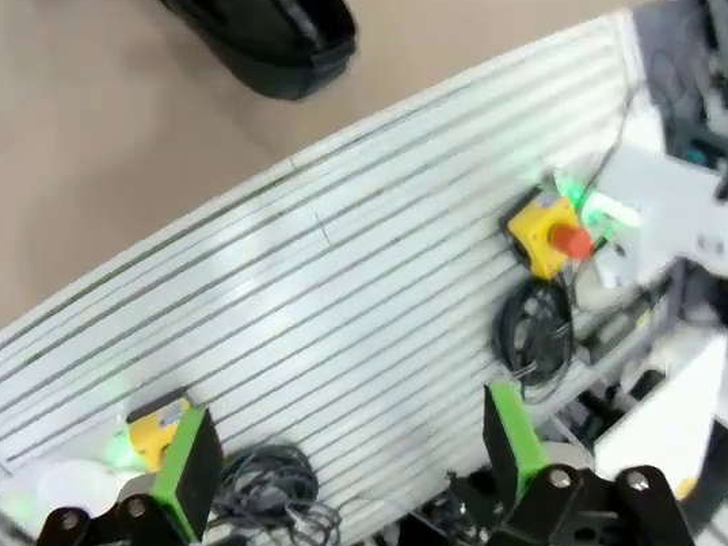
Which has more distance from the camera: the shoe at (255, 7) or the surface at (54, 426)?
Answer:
the surface at (54, 426)
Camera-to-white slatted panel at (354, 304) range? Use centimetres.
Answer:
around 55.3 cm
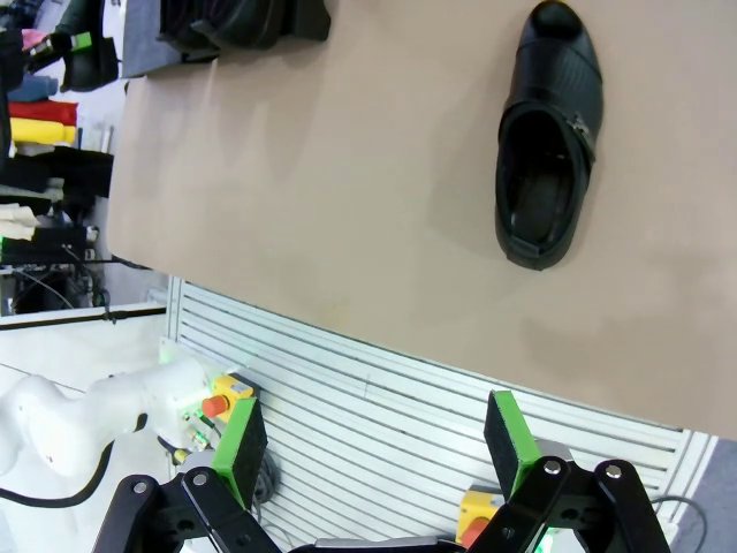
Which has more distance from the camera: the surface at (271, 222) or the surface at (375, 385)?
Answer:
the surface at (375, 385)
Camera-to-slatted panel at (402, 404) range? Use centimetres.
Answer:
around 61.7 cm
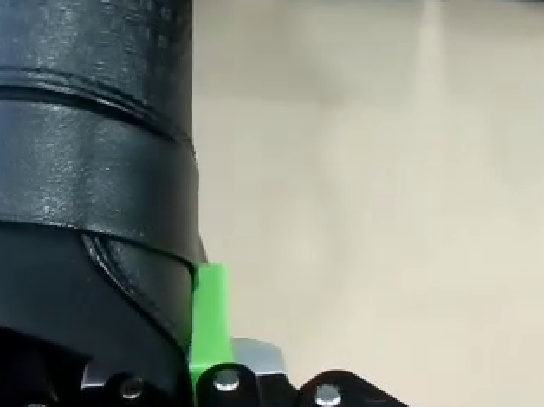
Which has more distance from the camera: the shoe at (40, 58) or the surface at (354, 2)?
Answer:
the surface at (354, 2)
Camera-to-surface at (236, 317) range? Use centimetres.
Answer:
around 42.0 cm
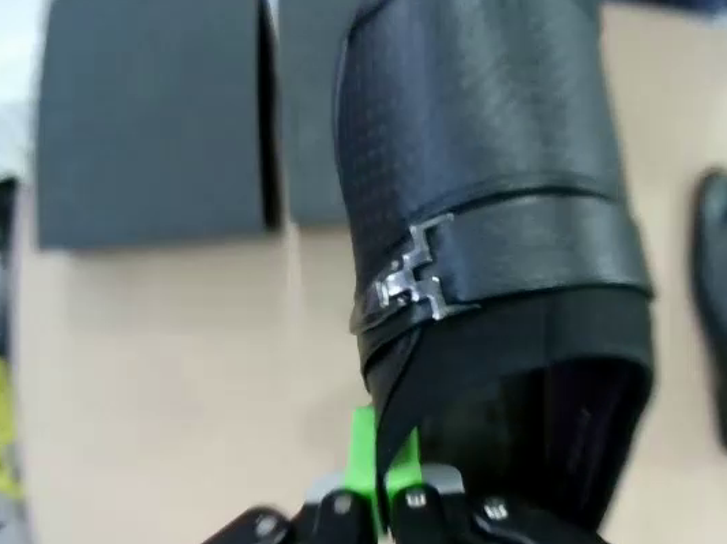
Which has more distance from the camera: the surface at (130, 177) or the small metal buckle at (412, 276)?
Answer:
the surface at (130, 177)
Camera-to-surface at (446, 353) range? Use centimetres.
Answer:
around 10.3 cm
